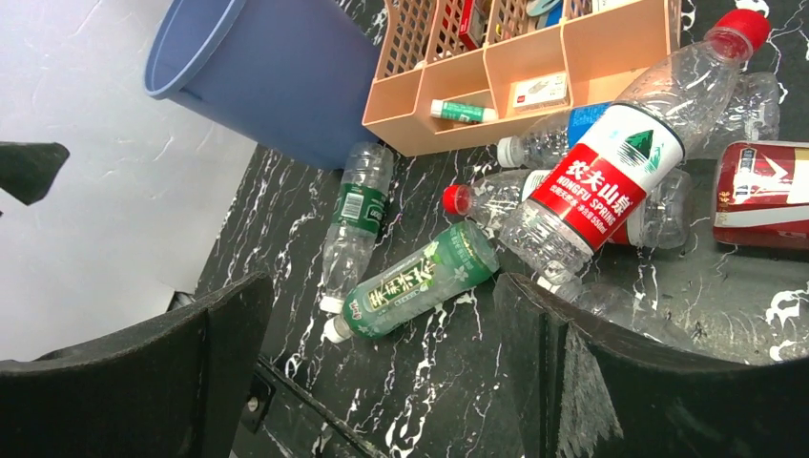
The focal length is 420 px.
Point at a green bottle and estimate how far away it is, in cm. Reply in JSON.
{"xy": [453, 264], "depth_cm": 39.8}
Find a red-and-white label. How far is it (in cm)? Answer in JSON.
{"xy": [762, 190], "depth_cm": 26.4}
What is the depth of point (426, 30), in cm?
58.5
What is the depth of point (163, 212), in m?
0.81
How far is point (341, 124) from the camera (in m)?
0.55
